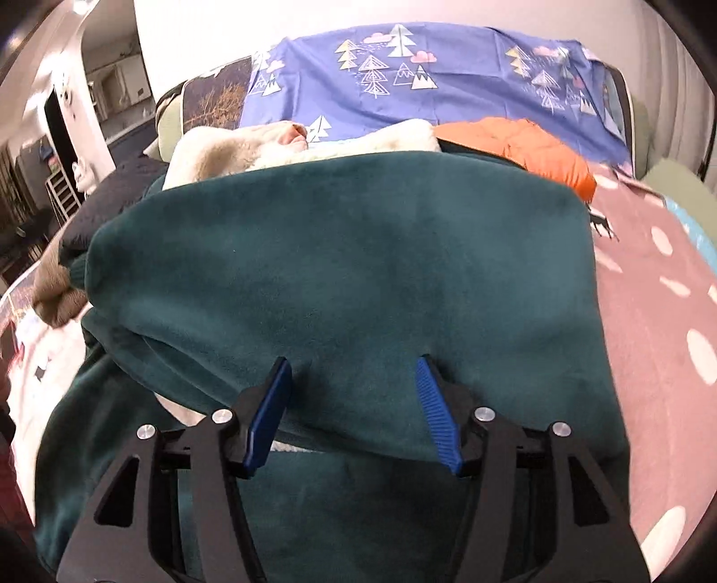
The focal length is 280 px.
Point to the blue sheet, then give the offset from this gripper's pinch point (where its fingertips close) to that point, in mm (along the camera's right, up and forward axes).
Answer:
(448, 84), offset (301, 692, 524)

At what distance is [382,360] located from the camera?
11.6 cm

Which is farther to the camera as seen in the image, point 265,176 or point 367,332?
point 265,176

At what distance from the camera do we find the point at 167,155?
3.500 ft

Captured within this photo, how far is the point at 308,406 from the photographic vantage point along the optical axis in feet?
0.377

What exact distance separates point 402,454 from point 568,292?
0.367 feet

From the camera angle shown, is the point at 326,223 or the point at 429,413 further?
the point at 326,223

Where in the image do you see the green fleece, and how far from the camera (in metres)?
(336,251), 0.135 metres

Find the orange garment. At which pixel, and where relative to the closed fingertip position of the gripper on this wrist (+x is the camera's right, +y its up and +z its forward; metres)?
(524, 144), offset (0.166, 0.180, 0.072)

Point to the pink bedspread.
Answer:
[663,337]

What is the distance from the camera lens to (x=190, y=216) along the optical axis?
0.149 meters

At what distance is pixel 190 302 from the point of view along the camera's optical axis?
13.8 cm

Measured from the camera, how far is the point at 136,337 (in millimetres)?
141

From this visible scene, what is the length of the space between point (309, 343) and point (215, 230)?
0.090 m

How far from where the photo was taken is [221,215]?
5.82 inches

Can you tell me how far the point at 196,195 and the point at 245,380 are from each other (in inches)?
4.64

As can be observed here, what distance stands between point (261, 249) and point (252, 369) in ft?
0.204

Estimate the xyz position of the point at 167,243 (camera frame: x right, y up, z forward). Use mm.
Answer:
(-119, 31, 146)

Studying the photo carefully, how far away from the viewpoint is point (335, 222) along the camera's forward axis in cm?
14.0

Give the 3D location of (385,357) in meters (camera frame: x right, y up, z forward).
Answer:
(0.014, -0.028, 0.116)

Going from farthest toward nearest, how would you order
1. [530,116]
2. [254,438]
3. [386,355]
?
[530,116] > [386,355] > [254,438]
